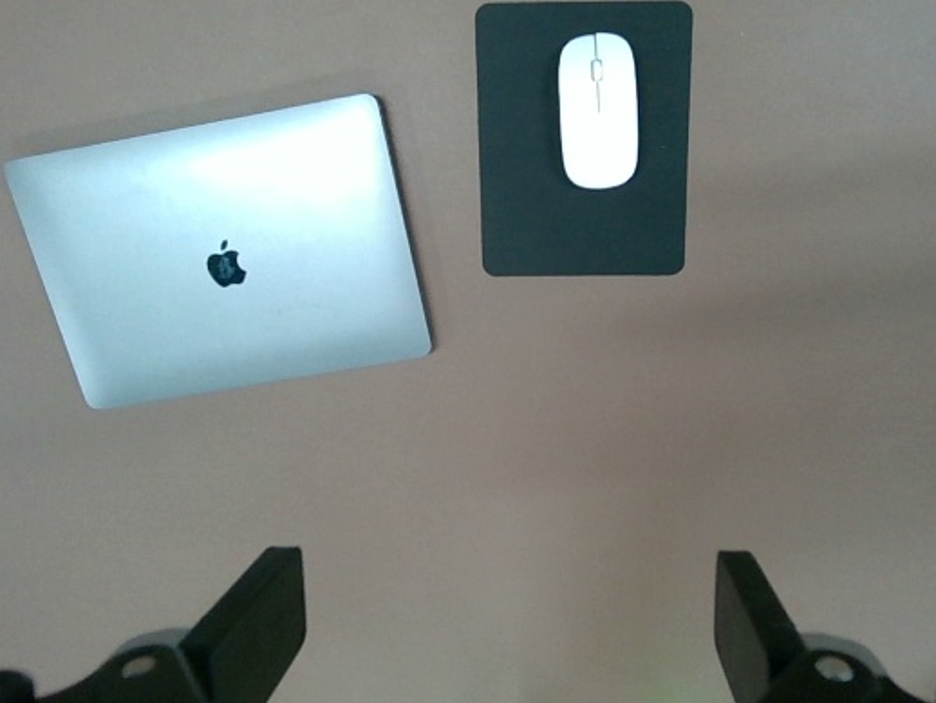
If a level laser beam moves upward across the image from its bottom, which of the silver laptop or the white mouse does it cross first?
the silver laptop

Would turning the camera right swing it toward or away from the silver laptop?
away from

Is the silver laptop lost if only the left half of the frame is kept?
no

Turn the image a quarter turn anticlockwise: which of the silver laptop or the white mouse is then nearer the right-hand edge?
the silver laptop

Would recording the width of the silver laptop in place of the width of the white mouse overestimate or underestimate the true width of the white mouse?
overestimate

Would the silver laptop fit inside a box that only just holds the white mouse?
no

